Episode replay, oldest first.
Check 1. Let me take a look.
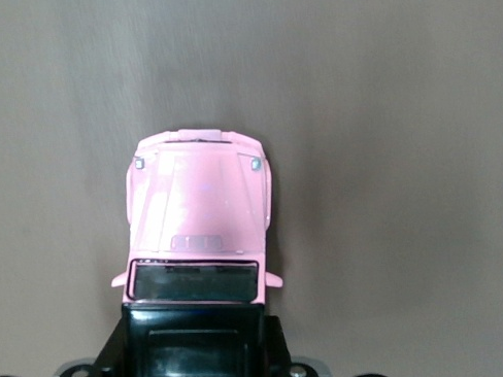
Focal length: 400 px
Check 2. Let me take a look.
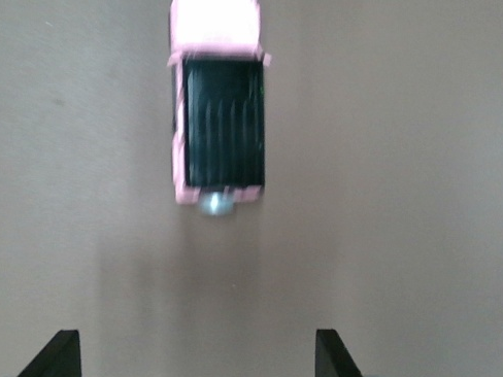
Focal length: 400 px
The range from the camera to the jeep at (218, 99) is 20.3 cm.
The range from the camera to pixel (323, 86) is 25.8 cm.
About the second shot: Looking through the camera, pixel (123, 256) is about 23.8 cm away.
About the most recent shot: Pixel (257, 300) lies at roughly 25.7 cm from the camera.
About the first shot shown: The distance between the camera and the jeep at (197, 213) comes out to 13.1 cm.
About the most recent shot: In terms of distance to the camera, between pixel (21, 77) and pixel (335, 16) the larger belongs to pixel (335, 16).
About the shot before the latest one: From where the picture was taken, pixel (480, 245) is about 16.4 cm away.
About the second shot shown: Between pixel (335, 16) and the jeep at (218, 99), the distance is 10.9 cm.
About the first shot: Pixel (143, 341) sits 12.0 cm from the camera.
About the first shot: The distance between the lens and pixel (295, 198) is 15.9 cm.
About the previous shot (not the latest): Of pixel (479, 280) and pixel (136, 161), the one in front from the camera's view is pixel (136, 161).
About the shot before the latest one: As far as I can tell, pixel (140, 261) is 12.7 cm from the camera.
